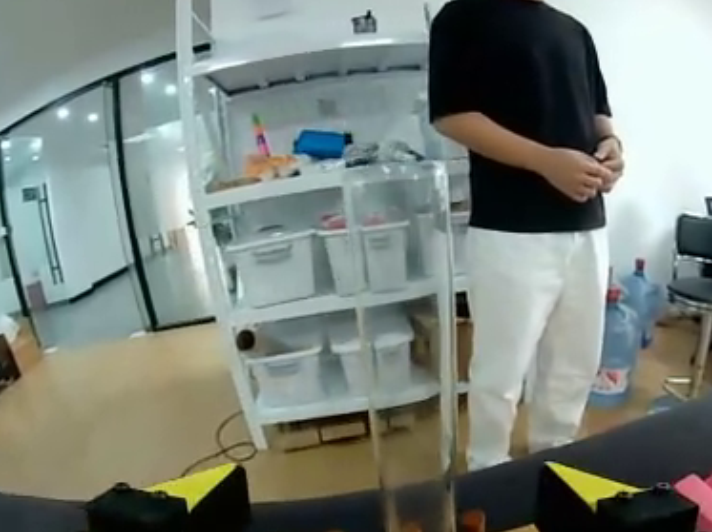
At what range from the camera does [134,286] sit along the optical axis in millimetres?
3071

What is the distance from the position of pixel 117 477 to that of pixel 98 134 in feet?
9.684

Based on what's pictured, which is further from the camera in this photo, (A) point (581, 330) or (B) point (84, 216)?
(B) point (84, 216)

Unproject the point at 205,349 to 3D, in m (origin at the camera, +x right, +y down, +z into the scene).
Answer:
(-1.042, 0.539, 2.591)

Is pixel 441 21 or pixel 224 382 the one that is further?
pixel 224 382

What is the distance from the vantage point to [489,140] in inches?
29.68

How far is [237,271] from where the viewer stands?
131.6cm

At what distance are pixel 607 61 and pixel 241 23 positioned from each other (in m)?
1.841

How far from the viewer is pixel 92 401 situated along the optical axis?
6.659ft

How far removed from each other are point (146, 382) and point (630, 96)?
10.733ft

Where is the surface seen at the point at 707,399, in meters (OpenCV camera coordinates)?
(0.332, 0.114, 0.259)

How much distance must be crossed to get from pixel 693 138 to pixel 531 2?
1.823 meters

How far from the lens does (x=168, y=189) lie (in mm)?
2975

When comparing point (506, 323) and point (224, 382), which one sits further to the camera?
point (224, 382)

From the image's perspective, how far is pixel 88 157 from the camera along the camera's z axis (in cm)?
304.4

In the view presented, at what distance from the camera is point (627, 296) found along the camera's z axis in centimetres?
153.0

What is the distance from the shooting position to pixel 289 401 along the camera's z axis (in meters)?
1.473
